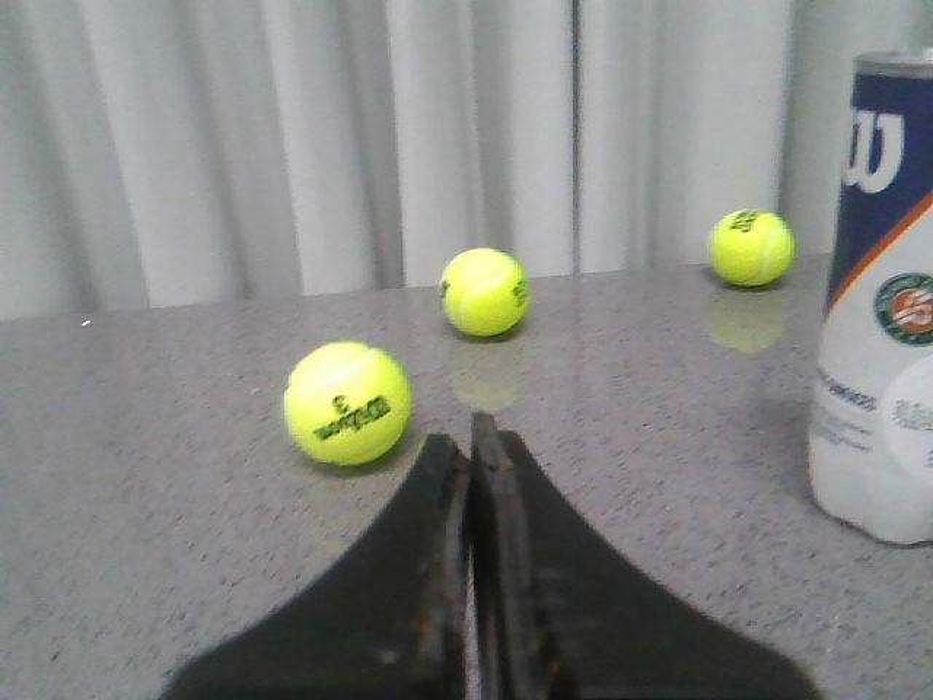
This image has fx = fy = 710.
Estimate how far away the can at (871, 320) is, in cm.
30.6
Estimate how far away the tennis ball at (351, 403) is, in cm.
39.1
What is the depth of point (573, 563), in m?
0.078
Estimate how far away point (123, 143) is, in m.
0.602
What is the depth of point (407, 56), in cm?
59.5
